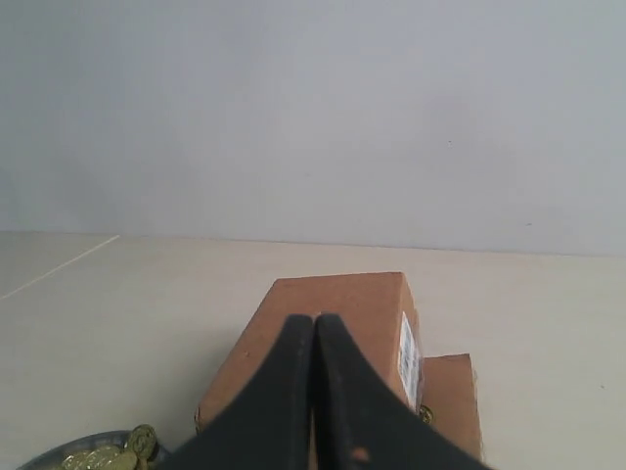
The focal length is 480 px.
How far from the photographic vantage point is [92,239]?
1.105 m

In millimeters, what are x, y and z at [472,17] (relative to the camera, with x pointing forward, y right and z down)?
(589, 195, -240)

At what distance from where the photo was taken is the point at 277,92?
30.17 inches

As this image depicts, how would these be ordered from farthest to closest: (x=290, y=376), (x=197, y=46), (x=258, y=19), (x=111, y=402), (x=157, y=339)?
(x=197, y=46) > (x=258, y=19) > (x=157, y=339) > (x=111, y=402) > (x=290, y=376)

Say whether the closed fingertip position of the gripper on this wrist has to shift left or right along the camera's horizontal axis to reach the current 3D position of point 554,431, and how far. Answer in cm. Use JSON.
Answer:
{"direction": "right", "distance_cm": 19.5}

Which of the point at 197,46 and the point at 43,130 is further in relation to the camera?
the point at 43,130

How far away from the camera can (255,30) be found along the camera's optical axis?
2.421ft

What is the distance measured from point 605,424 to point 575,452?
1.65 inches

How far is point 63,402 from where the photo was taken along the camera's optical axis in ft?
1.818

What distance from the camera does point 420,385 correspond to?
425 millimetres

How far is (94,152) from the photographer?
3.412ft

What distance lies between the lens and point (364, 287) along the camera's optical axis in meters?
0.450

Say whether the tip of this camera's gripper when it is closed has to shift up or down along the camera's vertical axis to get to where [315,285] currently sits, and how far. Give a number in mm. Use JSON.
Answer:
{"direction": "down", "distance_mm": 35}

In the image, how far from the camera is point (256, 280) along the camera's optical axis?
0.760m

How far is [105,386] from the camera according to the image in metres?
0.568

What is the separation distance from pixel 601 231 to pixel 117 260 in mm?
821

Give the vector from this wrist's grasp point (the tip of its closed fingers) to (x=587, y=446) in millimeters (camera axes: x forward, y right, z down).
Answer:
(255, 211, 145)

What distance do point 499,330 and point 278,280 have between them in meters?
0.249

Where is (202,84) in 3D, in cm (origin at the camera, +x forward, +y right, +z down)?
(83.0, -18.6, -22.5)

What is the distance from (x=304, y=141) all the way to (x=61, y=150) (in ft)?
2.081

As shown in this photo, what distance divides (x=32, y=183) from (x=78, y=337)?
66.8cm

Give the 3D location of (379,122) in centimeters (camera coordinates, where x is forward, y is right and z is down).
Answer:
(70.6, 9.9, -13.6)

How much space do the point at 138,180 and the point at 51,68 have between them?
11.19 inches

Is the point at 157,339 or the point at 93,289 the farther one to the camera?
the point at 93,289

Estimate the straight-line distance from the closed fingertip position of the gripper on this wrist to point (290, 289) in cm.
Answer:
35.6

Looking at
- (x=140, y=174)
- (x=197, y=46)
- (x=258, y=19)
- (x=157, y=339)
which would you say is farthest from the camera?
(x=140, y=174)

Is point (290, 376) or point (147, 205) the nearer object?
point (290, 376)
